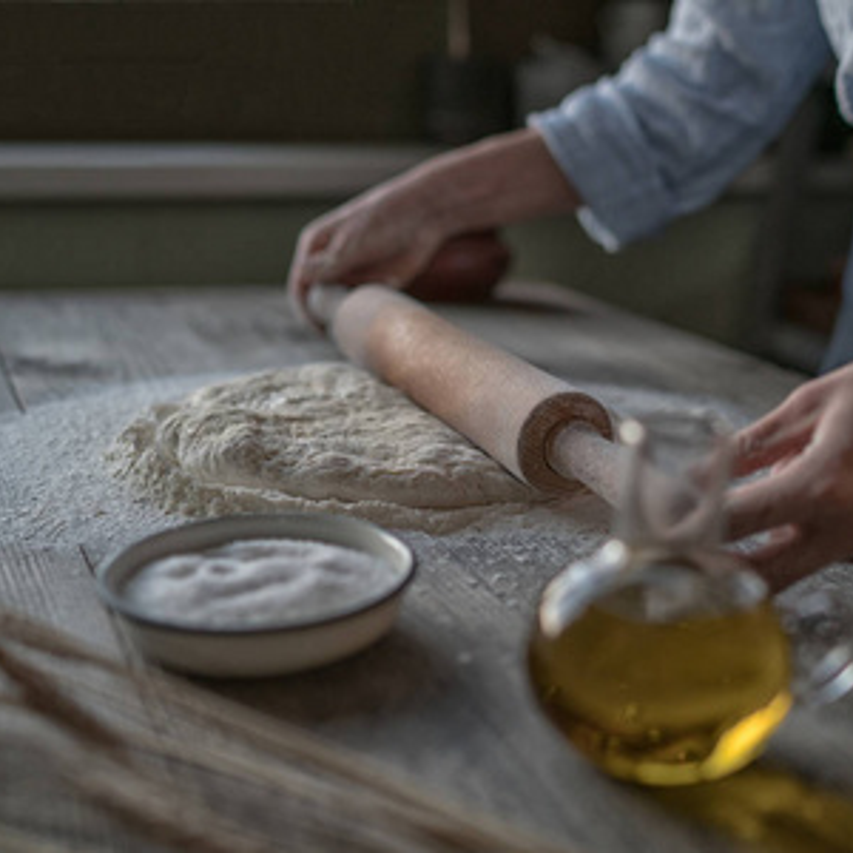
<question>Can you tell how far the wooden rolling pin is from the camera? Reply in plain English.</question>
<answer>1.186 meters or so.</answer>
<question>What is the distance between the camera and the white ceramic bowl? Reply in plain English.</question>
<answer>Somewhere near 0.841 meters.</answer>
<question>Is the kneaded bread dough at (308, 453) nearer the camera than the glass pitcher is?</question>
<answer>No</answer>
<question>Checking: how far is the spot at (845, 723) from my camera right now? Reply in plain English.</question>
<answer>It's 0.852 meters away.</answer>
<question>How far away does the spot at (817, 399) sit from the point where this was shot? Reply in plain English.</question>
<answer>Looks like 0.924 meters.</answer>
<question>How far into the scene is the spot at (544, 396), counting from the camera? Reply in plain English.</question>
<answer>1.121 meters or so.</answer>
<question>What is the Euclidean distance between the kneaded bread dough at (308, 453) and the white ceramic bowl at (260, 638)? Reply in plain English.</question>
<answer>It comes to 0.291 meters.</answer>
